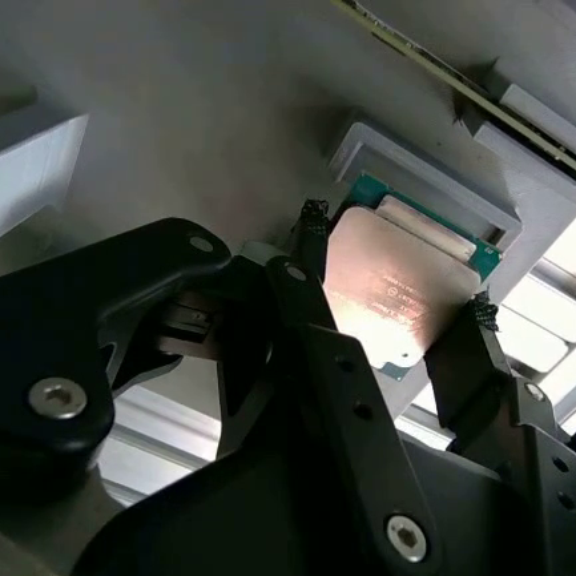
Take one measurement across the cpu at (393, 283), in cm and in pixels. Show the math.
Physical size ≈ 4.0 cm
Endpoints: (329, 245), (452, 318)
Size in the image = √((452 - 329)² + (318 - 245)²) = 143 px
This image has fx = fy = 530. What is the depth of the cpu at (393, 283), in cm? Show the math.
Depth = focal length · physical size / size in the image = 530 · 4.0 / 143 = 14.8 cm
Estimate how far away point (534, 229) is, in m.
0.164
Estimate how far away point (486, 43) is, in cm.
13.6
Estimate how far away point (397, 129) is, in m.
0.150
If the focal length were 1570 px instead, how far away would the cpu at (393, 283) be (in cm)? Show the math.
Depth = focal length · physical size / size in the image = 1570 · 4.0 / 143 = 43.9 cm
